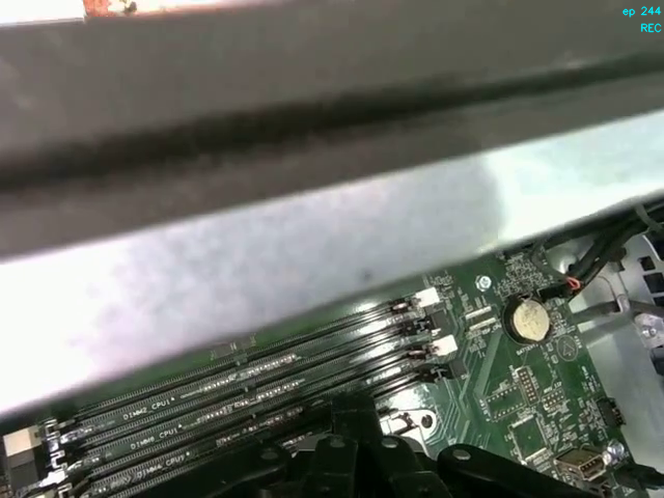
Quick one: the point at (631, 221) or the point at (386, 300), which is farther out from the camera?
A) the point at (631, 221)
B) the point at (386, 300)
A
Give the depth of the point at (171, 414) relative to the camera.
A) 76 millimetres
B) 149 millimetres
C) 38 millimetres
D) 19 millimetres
B
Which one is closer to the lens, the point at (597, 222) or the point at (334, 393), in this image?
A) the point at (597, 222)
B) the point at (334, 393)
B
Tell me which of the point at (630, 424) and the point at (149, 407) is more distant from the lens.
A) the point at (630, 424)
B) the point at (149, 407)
A
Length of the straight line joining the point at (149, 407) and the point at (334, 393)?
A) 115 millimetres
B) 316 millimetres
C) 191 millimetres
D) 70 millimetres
D
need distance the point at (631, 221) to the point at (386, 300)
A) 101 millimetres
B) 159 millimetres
B
